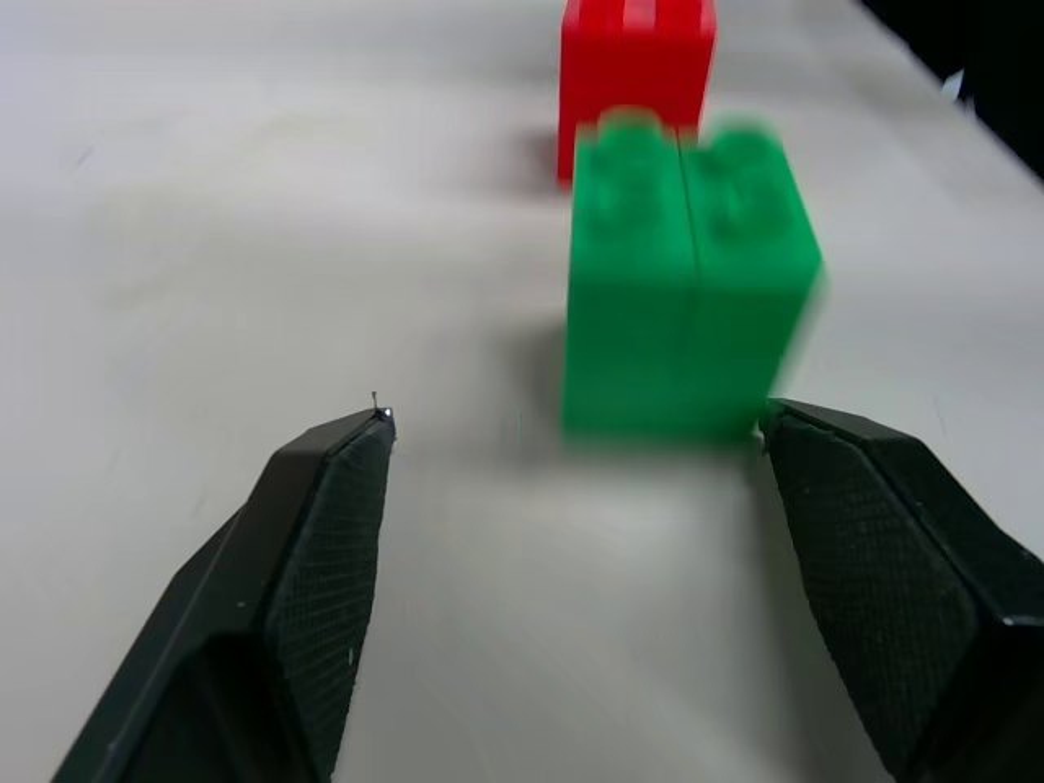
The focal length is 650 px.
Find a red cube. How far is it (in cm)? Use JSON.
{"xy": [632, 53], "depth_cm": 13.1}
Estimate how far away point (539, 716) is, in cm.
7.6
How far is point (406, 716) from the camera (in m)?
0.075
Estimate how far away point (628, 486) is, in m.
0.097
